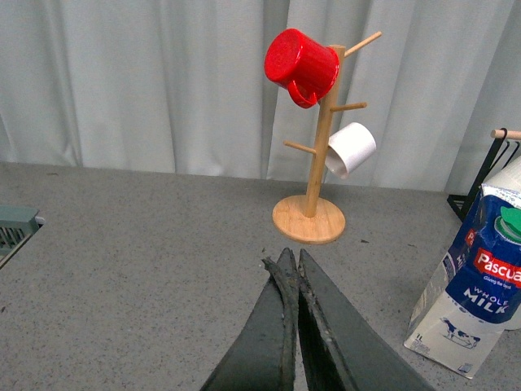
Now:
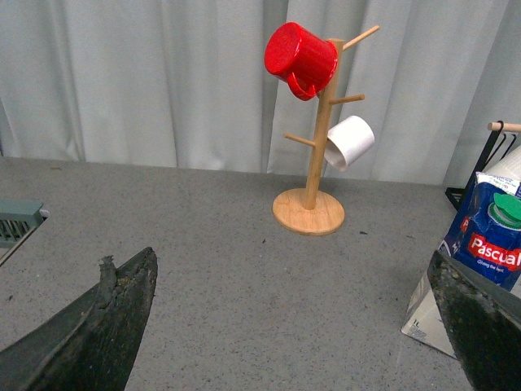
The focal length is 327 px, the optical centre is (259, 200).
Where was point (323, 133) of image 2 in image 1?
[324, 141]
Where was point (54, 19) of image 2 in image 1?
[51, 24]
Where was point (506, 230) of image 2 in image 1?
[514, 246]
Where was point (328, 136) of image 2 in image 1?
[329, 143]
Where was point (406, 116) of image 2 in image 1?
[408, 122]
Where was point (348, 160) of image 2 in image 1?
[349, 168]
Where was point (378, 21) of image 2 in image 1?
[380, 27]
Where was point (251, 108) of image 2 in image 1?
[251, 114]
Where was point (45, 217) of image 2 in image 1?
[40, 225]
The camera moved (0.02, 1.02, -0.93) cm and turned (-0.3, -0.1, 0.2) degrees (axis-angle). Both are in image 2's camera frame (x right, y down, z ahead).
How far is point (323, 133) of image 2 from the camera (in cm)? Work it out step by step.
Same point in image 1: (324, 141)
Lens distortion: small
Corrected for the turn = (324, 141) rotated by (0.3, 0.1, -0.2) degrees = (324, 139)
Parallax in y = 139 - 133 = 6 px, too small to triangulate
Depth: about 50.0 cm
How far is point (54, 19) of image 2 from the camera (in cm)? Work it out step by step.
Same point in image 1: (51, 24)
Lens distortion: small
Corrected for the turn = (51, 24) rotated by (0.3, 0.1, -0.2) degrees = (51, 23)
Parallax in y = 23 - 19 = 4 px, too small to triangulate
Depth: about 57.2 cm
